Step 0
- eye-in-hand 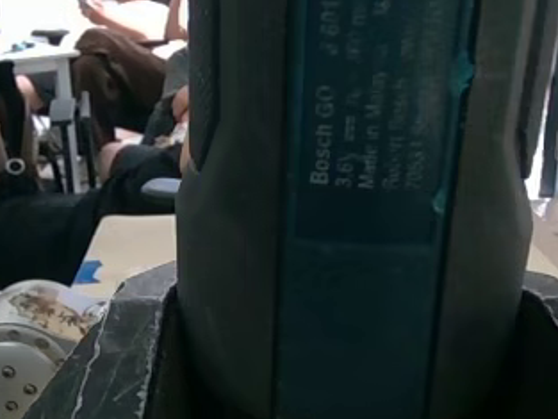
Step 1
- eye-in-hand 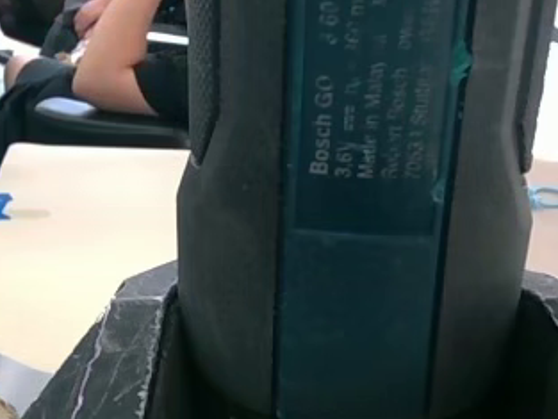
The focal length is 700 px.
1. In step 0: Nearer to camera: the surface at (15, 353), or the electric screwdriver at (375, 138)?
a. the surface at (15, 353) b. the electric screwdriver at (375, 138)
b
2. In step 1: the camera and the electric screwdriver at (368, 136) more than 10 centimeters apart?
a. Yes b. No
b
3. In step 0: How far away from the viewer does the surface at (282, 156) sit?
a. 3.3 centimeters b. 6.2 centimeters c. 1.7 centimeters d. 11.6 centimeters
b
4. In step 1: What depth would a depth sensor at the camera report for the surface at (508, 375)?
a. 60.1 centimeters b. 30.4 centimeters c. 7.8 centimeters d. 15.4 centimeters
c
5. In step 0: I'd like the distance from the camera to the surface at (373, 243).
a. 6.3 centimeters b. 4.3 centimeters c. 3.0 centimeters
a
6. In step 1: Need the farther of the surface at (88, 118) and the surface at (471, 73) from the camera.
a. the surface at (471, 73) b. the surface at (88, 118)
b
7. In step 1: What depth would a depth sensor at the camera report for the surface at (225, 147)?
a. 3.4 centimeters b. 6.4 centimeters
b
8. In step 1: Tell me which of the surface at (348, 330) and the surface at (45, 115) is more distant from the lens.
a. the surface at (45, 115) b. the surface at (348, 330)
a
